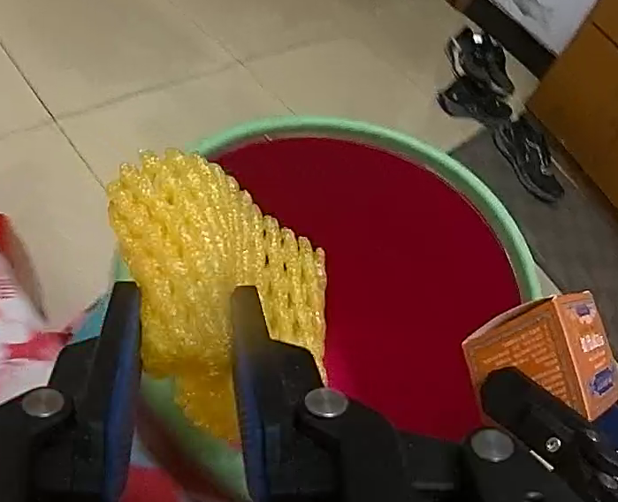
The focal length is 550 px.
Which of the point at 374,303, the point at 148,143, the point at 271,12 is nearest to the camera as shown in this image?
the point at 374,303

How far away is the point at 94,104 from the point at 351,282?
77.3cm

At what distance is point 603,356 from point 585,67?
152.9 centimetres

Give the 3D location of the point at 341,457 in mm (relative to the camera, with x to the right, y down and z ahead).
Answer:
(6, 29, 72)

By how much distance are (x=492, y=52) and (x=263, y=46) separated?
0.823 m

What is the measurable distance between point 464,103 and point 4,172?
3.998 ft

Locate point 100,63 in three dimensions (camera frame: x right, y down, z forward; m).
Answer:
(-0.444, -0.402, 1.055)

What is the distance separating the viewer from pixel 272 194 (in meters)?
0.370

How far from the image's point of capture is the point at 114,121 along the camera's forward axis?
38.66 inches

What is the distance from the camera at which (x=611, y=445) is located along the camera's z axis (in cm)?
14.4

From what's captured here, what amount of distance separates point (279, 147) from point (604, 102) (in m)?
1.451

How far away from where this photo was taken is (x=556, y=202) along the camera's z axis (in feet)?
4.783

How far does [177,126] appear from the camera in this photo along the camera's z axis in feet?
3.428

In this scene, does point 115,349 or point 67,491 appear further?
point 115,349

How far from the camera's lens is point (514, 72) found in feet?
6.339

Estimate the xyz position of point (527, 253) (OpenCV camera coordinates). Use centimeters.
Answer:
(13.9, 0.6, 32.6)

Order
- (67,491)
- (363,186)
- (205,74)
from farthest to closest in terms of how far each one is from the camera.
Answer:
(205,74) > (363,186) > (67,491)

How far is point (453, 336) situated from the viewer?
380mm

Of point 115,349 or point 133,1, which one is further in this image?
point 133,1

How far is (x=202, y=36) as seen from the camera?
125.5cm

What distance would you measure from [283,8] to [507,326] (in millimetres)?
1513

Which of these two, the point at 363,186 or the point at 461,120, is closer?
the point at 363,186

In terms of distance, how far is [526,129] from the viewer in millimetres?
1486
